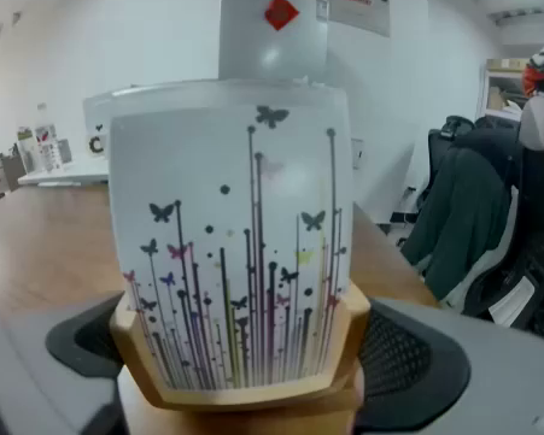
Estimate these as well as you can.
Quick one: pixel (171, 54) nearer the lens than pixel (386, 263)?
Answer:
no
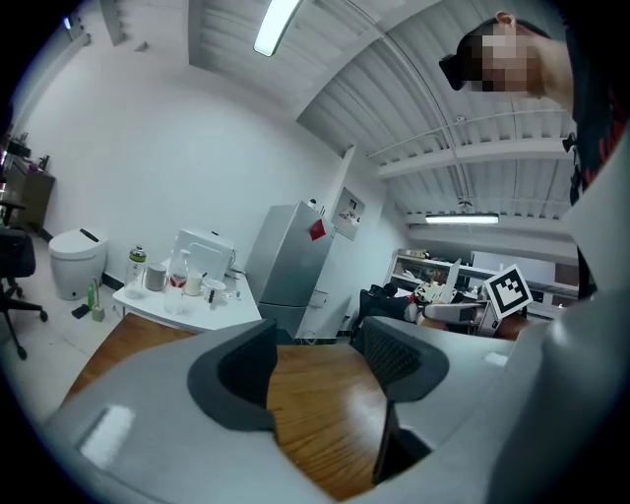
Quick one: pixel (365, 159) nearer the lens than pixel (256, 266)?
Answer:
no
